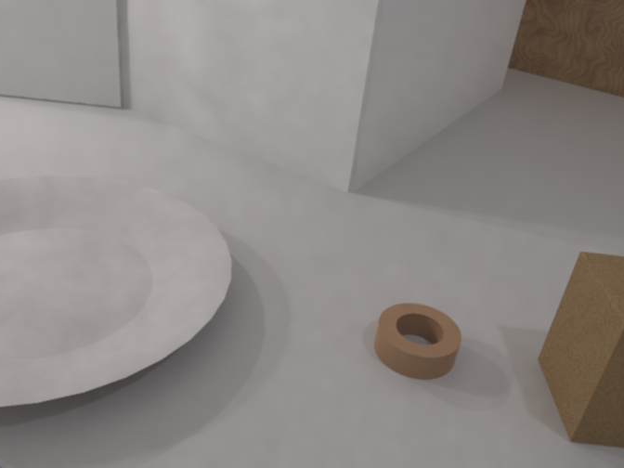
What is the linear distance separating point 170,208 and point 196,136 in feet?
0.66

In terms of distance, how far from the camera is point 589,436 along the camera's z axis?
1.207ft

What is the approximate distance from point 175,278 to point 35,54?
405 mm

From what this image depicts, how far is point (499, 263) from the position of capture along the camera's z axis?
535 millimetres

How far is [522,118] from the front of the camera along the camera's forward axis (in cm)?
87.2

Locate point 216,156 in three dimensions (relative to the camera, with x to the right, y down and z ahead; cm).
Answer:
(-10.0, -8.1, 65.5)

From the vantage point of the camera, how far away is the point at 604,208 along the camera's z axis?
652 millimetres

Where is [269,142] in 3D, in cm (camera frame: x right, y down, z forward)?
(-4.4, -9.4, 64.6)

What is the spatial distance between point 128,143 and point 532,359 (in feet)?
1.48

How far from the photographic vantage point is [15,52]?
0.70 meters

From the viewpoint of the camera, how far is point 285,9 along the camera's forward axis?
0.58 meters

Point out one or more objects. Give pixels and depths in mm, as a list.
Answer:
- plate [45,288]: 432 mm

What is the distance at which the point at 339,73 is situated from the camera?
0.57 m

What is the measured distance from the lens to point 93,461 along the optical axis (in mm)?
322
